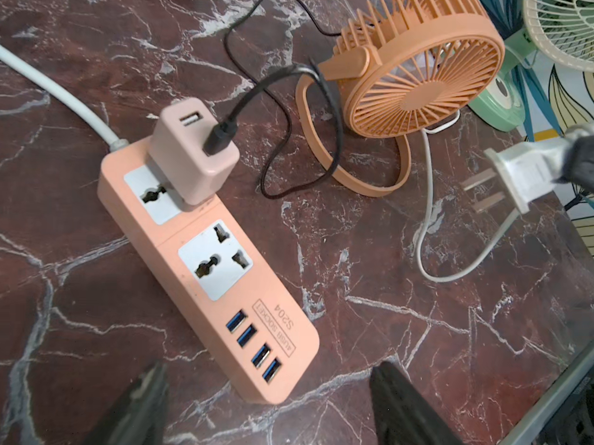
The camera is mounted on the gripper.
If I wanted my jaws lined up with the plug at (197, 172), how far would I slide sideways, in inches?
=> left: 1.3 in
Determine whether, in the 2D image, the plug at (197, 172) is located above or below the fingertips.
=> above
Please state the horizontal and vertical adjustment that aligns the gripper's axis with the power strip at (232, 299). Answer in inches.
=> left: 0.8 in, down: 1.7 in
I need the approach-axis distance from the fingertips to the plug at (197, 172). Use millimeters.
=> 80 mm
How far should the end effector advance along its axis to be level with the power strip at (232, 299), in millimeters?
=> 73 mm
